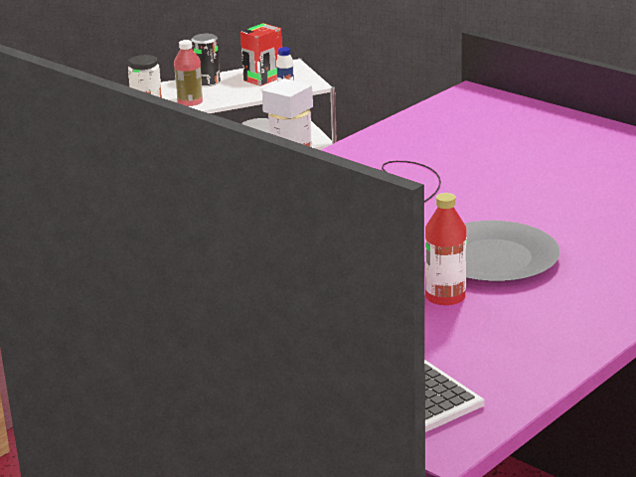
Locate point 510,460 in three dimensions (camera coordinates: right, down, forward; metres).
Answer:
(0.466, 0.538, 3.514)

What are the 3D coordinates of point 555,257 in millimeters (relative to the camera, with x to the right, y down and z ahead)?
(394, 32, 2407)

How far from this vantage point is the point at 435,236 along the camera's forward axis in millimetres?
2262

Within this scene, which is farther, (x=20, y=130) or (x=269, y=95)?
(x=269, y=95)

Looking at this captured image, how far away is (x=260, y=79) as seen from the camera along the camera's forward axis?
144.22 inches

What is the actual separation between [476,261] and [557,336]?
26.2 centimetres

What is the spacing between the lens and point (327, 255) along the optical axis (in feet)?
5.799

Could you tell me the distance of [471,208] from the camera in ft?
8.606

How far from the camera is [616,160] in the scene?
2.784 m

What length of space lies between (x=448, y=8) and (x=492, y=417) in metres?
2.896

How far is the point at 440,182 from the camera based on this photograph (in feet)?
8.919

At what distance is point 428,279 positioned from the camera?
7.579 ft

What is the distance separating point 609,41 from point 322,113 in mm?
1071

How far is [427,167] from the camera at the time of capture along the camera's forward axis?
9.125 feet

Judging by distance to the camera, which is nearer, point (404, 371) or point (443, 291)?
point (404, 371)

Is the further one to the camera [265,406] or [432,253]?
[432,253]

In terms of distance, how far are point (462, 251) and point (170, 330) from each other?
0.503 m
